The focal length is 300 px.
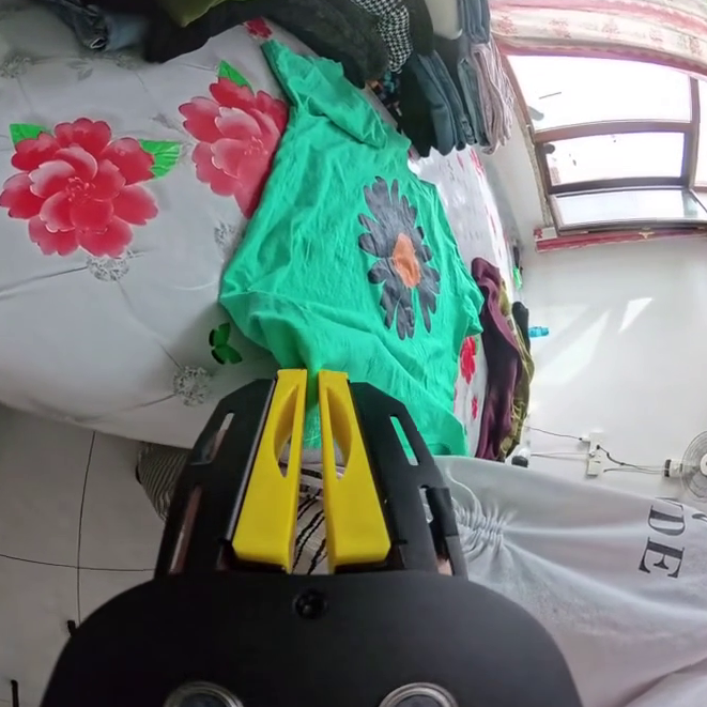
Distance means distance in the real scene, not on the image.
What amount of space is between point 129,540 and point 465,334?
128.0cm

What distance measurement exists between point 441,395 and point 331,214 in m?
0.467

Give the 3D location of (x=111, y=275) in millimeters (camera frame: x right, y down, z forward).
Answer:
(-181, -63, 177)

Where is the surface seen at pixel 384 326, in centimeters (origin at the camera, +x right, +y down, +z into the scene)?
(5.2, -4.5, 49.6)

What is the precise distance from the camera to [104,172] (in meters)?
0.167

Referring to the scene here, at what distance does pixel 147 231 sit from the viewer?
0.202 metres

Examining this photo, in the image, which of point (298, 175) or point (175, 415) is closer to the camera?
point (175, 415)

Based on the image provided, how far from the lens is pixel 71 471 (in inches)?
24.02

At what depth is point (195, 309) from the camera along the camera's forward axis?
0.236 metres

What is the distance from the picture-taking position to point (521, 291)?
2.566 m

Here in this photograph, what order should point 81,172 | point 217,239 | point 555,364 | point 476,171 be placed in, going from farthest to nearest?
point 555,364 > point 476,171 > point 217,239 > point 81,172

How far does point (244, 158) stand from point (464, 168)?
137.2 centimetres

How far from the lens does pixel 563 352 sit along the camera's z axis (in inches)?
90.02

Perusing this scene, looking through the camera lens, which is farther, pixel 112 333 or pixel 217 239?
pixel 217 239

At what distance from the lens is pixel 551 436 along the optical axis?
2.153 meters

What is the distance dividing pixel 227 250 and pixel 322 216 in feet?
0.537

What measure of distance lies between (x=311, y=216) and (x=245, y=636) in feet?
1.285

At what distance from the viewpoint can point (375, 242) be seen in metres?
0.490

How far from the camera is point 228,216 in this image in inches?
10.63

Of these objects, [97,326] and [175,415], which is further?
[175,415]

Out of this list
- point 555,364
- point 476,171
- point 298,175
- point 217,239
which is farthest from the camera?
point 555,364

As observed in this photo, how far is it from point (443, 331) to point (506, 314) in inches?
30.49

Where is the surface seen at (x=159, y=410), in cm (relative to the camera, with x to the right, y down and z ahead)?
(-15.6, 4.5, 20.8)
